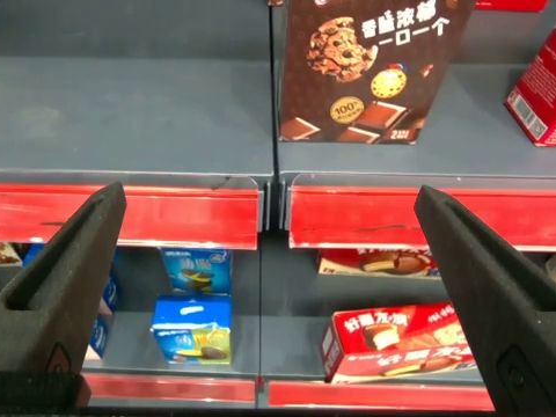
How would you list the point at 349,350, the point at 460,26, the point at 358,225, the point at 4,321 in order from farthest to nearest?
the point at 349,350
the point at 358,225
the point at 460,26
the point at 4,321

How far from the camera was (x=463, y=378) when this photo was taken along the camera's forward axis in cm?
52.1

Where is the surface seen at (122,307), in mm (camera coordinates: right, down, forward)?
(-227, 144, 536)

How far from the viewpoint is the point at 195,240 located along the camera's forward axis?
233mm

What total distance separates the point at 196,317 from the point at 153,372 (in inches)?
5.03

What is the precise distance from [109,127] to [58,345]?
205mm

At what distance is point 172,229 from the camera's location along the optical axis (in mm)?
229

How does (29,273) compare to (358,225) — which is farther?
(358,225)

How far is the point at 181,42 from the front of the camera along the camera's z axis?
0.323m

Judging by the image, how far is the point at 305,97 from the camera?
0.726 feet

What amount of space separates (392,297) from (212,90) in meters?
0.448

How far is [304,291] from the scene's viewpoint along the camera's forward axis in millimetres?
596

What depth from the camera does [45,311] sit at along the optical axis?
72 millimetres

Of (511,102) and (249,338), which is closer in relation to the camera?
(511,102)

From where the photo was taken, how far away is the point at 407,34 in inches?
7.68

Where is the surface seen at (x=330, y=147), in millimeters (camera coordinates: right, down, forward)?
(33, -38, 244)

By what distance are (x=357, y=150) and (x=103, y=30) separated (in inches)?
10.11

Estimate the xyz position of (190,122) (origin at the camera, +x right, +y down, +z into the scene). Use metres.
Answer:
(-0.060, -0.059, 0.256)

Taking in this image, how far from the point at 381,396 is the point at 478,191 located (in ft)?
1.264

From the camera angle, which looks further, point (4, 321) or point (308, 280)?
point (308, 280)

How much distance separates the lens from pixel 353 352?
1.470ft

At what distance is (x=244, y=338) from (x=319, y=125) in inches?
15.69

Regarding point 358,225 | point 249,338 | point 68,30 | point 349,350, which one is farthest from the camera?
point 249,338
